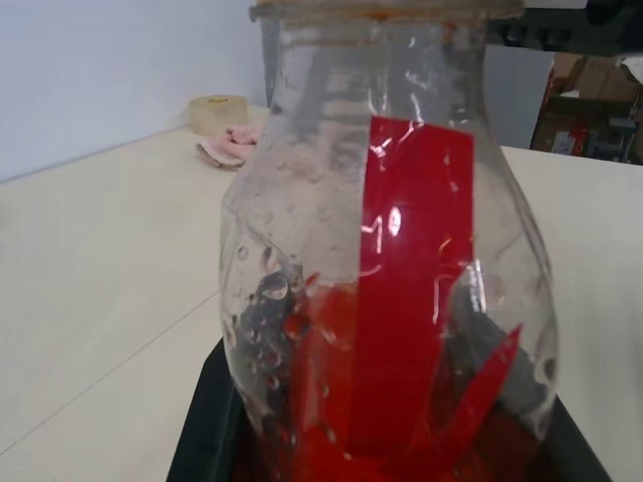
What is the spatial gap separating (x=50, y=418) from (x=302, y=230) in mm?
228

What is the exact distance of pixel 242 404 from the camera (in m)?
0.064

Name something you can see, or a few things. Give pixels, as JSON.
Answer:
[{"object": "drink", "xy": [332, 403]}]

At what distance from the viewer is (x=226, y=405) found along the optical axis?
6.4 centimetres

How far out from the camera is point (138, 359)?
26.9cm

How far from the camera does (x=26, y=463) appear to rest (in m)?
0.209

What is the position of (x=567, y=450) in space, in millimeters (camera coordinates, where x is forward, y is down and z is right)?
(64, 34, 40)

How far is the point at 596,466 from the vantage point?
61 mm

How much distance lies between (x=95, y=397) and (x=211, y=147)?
1.319ft

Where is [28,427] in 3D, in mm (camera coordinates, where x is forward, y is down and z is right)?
(227, 106, -169)

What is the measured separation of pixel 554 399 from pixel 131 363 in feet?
0.869

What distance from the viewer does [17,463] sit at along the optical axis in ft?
0.690

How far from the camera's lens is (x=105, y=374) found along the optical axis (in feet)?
0.843

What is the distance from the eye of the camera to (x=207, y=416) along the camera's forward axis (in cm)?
6.2
